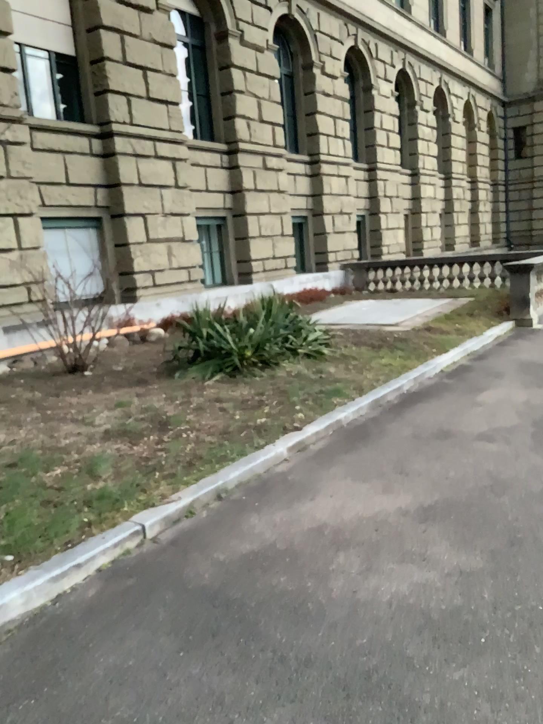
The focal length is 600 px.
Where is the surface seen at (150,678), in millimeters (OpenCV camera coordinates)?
(-449, 1211, 2256)

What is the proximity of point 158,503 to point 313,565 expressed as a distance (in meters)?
1.08

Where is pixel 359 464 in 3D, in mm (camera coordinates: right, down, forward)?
(632, 781, 4301)

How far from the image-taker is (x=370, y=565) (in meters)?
2.94

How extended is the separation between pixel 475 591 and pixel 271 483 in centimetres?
162

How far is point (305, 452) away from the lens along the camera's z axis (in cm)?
460

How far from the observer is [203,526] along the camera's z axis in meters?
3.44

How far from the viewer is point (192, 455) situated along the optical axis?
4332mm

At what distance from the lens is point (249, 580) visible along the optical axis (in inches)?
113

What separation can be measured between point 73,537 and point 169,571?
1.96ft

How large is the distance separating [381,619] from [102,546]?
1488 mm

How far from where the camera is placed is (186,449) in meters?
4.43

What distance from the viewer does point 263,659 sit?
233cm

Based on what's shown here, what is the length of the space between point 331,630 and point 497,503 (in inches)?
59.6

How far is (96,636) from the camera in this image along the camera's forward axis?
253cm

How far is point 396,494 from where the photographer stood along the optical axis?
3729 millimetres

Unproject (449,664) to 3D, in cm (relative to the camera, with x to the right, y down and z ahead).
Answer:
(67, 115, 225)
